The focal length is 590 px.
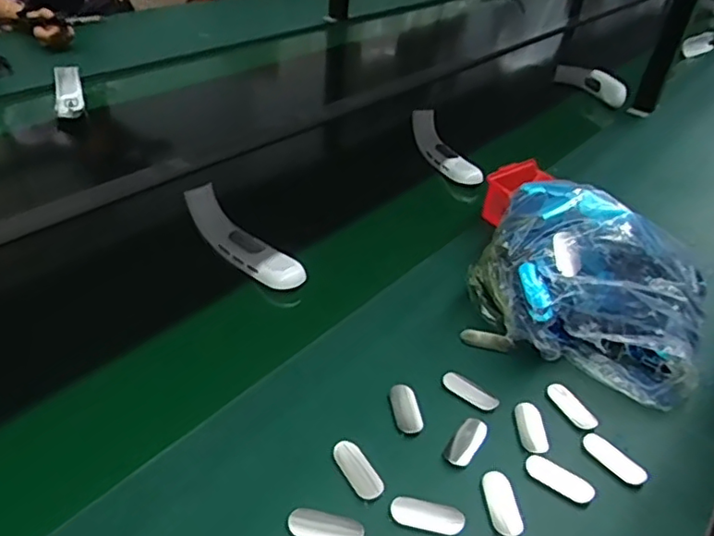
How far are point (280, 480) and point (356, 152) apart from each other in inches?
49.58

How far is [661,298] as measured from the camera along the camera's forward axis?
624mm

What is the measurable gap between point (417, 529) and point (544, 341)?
0.779ft

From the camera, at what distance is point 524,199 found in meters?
0.733

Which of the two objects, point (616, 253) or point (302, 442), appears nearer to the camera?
point (302, 442)

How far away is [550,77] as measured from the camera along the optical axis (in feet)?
4.588

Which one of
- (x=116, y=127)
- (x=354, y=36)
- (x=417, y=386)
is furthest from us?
(x=354, y=36)

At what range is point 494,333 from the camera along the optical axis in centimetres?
65.6

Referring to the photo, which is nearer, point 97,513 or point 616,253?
point 97,513

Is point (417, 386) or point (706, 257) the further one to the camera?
point (706, 257)

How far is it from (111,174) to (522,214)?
1441 millimetres

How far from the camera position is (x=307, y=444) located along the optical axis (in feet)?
1.679

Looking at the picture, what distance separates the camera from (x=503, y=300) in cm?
64.7

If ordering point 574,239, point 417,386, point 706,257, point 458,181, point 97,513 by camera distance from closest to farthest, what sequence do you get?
point 97,513 → point 417,386 → point 574,239 → point 706,257 → point 458,181

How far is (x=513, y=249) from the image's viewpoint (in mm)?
663

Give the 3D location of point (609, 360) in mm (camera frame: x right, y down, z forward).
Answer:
(269, 99, 633)

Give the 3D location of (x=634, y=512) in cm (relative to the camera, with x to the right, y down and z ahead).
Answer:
(23.3, 20.6, 49.7)

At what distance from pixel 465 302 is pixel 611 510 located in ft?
0.851

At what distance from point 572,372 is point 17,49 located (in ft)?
4.241

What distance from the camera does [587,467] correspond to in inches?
20.69

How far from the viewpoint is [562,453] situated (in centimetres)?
53.3

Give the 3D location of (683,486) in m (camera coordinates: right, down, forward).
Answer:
(0.291, 0.194, 0.527)

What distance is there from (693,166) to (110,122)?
4.638 feet
